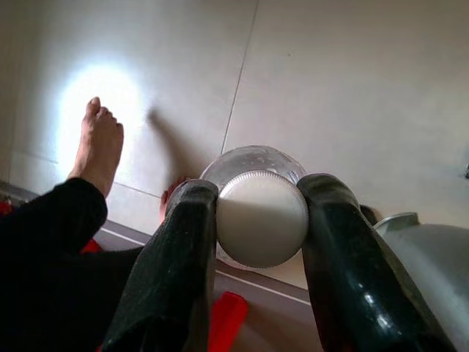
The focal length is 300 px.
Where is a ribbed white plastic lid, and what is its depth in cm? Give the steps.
Pixel: (261, 208)
Endpoints: (261, 171), (261, 267)
Apparent size = 267 - 171 = 96 px
True size ≈ 2.9 cm
Distance = focal length × true size / apparent size = 300 × 2.9 / 96 = 9.1 cm
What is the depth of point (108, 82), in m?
0.73
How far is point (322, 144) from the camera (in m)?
0.61
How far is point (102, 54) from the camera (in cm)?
72.7
